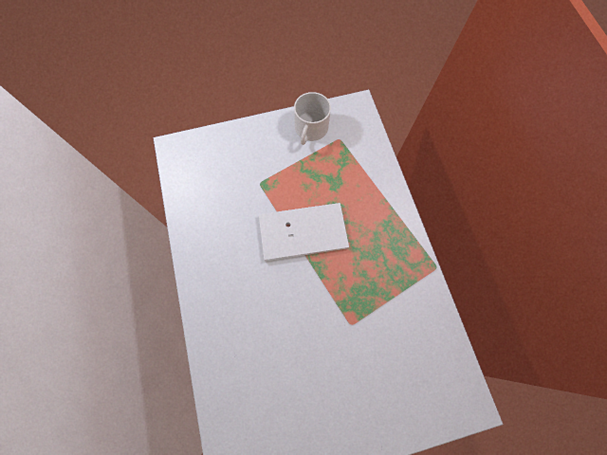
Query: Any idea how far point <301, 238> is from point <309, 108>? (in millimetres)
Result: 360 mm
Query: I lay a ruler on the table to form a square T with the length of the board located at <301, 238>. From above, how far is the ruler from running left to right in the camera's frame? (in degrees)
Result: 80 degrees
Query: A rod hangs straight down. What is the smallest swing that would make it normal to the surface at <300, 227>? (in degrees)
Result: 0 degrees
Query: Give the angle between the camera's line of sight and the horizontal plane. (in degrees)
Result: 72 degrees
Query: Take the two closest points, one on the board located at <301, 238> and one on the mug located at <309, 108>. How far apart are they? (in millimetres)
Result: 163 mm
